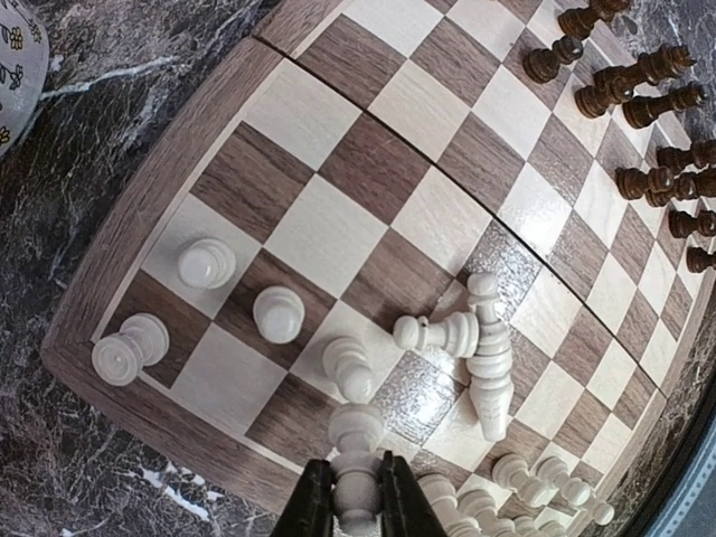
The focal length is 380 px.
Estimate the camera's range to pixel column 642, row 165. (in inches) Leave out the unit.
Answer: 6.0
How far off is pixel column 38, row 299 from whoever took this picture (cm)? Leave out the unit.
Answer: 12.9
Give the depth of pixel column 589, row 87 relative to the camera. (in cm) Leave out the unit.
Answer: 13.6
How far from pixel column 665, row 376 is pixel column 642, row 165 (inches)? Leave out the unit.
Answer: 4.8
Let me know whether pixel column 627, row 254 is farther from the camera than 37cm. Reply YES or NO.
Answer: NO
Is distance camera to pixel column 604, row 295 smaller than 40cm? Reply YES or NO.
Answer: YES
